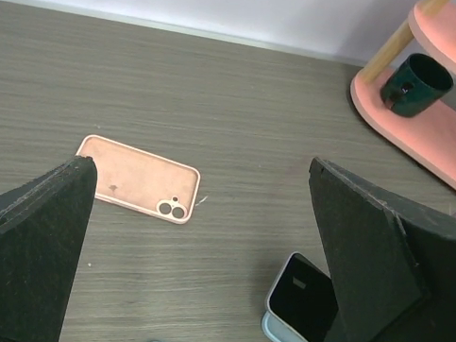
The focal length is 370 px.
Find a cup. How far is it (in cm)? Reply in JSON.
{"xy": [420, 81], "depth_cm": 60.8}
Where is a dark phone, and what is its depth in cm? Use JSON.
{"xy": [300, 300], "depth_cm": 43.0}
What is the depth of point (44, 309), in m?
0.10
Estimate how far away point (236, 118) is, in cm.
59.8
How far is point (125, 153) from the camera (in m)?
0.50
